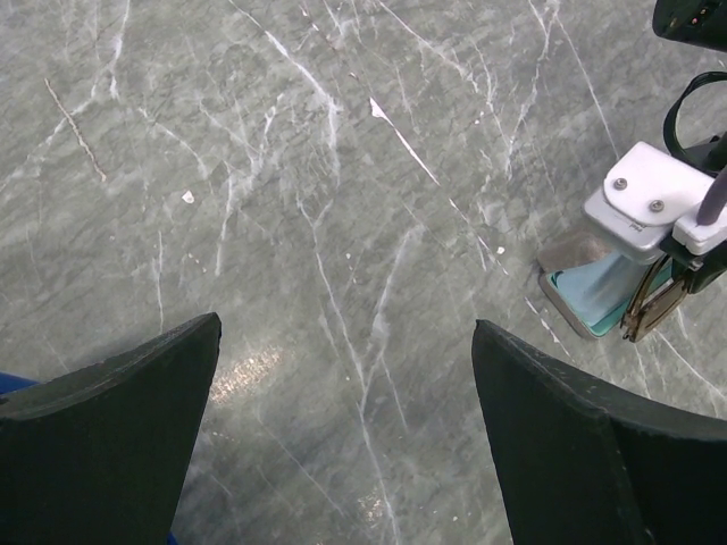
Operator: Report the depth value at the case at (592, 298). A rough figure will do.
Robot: Looks like 37 centimeters.
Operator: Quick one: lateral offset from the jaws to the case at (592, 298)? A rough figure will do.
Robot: Looks like 20 centimeters to the right.
